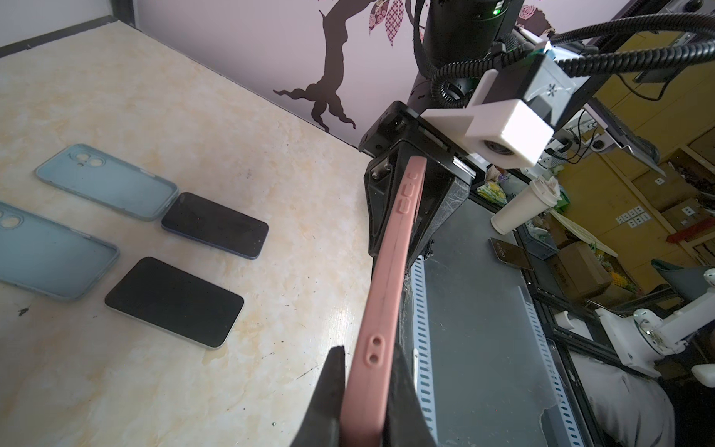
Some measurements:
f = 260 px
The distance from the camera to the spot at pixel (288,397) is 13.7 inches.
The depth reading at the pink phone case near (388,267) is 3.6 inches.
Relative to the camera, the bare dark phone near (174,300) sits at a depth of 13.3 inches.
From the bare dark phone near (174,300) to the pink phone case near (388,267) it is 14.1 inches.
